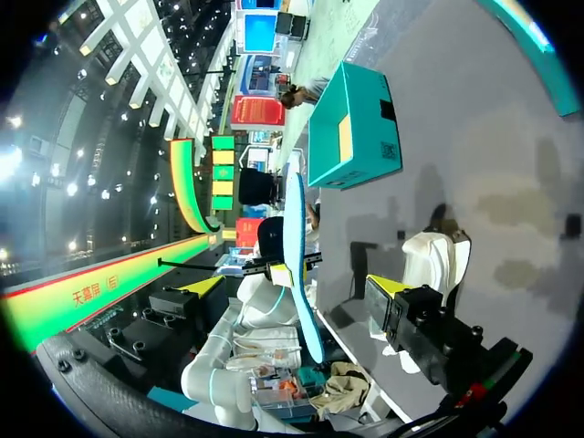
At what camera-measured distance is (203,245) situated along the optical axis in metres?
7.741

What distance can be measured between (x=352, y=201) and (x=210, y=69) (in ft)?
31.219

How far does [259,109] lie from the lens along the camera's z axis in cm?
690.8

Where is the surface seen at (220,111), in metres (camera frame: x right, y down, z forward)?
(-3.363, -4.365, 7.319)

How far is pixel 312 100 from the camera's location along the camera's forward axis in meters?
1.880

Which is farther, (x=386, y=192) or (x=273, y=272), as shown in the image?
(x=386, y=192)

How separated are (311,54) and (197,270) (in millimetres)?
8410

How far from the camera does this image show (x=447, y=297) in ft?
0.796

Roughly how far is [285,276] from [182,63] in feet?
28.963

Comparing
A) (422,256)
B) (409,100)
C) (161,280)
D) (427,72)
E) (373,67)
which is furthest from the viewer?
(161,280)

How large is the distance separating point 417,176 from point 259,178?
6.545 metres

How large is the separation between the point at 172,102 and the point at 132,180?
3229mm

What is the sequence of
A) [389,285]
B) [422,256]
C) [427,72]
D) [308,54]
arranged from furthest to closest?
[308,54], [427,72], [422,256], [389,285]

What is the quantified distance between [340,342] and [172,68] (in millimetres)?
8422

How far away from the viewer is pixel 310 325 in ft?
0.687

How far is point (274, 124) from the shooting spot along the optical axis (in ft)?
23.284

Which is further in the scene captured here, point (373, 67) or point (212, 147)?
point (212, 147)

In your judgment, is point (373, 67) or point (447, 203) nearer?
point (447, 203)

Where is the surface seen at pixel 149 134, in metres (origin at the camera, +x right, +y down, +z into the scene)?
(-5.205, -2.680, 4.997)

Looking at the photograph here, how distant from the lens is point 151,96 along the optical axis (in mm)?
4436

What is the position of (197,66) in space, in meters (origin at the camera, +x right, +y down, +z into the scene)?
(-4.303, -6.283, 5.861)

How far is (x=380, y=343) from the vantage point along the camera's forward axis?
411 millimetres

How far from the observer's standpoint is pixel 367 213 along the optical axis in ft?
1.858
